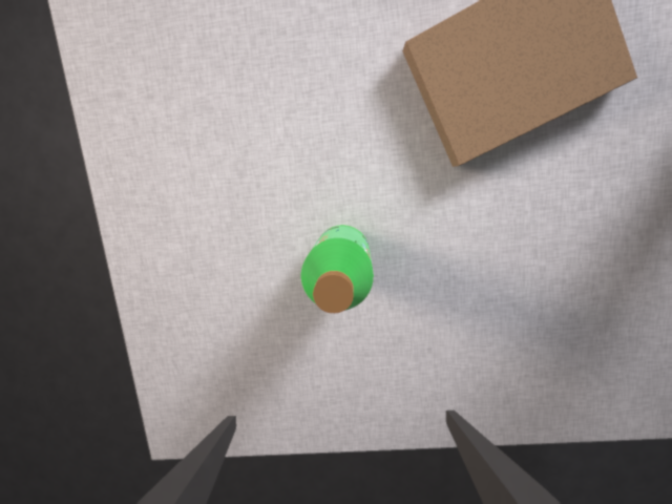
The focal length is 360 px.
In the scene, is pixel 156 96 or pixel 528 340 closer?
pixel 156 96

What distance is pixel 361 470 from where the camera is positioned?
1425 mm

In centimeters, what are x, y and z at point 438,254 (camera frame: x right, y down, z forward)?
(12.1, 0.3, 42.0)

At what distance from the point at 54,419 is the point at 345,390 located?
1630 millimetres

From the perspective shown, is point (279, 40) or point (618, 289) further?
point (618, 289)

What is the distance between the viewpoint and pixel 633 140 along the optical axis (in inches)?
15.08

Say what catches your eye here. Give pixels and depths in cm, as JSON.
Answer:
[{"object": "box", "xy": [515, 68], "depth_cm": 35.1}, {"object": "bottle", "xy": [338, 264], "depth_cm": 28.5}]

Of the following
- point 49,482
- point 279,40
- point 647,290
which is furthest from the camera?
point 49,482

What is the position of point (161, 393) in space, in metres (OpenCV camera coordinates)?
(-0.236, 0.190, 0.479)

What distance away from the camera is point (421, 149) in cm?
39.8

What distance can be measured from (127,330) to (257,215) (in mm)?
234

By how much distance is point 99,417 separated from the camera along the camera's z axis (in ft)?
4.760

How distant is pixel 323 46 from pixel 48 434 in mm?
1891

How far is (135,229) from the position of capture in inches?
17.17

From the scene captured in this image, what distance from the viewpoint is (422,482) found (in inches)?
55.86

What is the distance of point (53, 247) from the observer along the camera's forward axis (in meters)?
1.319

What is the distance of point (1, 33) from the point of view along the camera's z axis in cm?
118.2

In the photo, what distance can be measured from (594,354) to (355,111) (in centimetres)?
40.7
